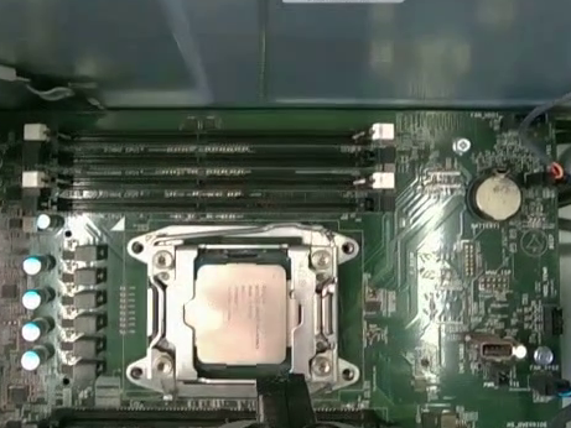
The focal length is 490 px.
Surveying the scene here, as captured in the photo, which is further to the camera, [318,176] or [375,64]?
[318,176]

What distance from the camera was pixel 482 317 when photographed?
226 mm

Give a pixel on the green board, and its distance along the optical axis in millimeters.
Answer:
(442, 312), 225 millimeters

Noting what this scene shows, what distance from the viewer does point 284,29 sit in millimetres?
140

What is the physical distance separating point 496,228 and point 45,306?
0.676ft

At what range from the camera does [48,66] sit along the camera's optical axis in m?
0.171

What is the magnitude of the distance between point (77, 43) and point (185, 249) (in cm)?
9.5

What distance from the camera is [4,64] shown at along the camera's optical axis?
169 mm

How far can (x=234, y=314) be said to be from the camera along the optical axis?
0.211 meters

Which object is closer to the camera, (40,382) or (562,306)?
(40,382)

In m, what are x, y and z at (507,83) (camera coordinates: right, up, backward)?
(0.087, 0.051, -0.197)

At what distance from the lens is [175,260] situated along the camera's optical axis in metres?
0.214

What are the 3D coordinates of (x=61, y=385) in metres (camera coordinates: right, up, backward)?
(-0.100, -0.077, -0.214)

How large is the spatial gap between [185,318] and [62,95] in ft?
0.357

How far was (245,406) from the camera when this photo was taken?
8.42 inches

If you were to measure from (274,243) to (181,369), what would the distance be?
6.8 cm

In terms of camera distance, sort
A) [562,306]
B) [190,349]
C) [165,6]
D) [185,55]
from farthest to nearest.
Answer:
[562,306], [190,349], [185,55], [165,6]

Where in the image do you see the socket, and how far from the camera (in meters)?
[245, 307], 0.211 meters

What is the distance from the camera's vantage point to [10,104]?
0.687 feet
